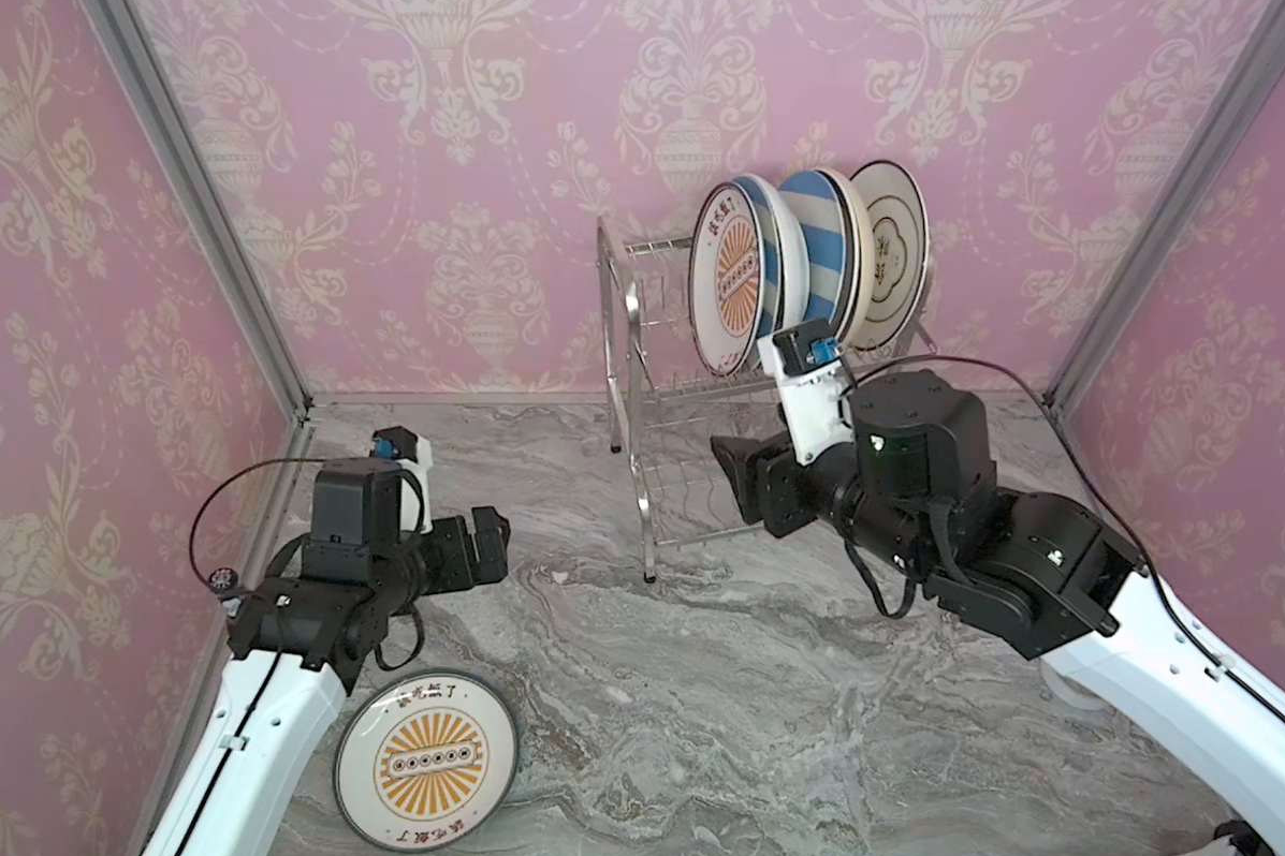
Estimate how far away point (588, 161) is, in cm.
97.4
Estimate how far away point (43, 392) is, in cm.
75.2
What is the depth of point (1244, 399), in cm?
91.0
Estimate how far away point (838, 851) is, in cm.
82.2
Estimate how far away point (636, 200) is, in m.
1.00
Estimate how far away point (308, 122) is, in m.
0.94
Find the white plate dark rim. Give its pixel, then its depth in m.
(901, 225), 0.838 m
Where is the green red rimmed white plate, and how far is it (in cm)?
(869, 260), 77.2 cm
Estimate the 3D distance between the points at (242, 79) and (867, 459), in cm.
85.1
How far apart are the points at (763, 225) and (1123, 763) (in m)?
0.70
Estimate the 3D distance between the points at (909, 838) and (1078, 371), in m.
0.75
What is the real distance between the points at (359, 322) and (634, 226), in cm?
43.5
